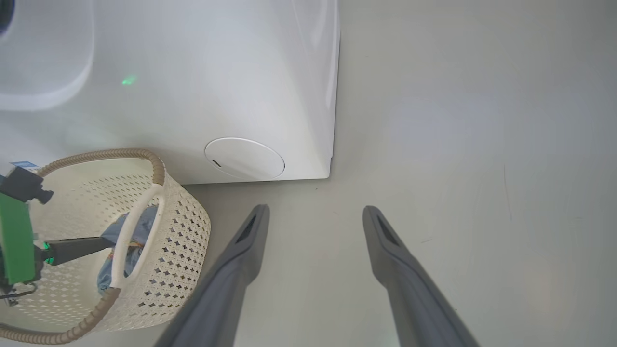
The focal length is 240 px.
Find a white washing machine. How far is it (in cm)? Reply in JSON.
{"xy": [217, 72], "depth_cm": 19.5}
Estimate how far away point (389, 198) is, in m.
0.327
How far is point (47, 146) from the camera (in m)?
0.328
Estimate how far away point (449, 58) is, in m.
0.431
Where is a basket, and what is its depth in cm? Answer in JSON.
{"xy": [183, 232], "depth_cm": 29.9}
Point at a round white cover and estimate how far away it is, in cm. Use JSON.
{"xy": [244, 158], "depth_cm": 30.9}
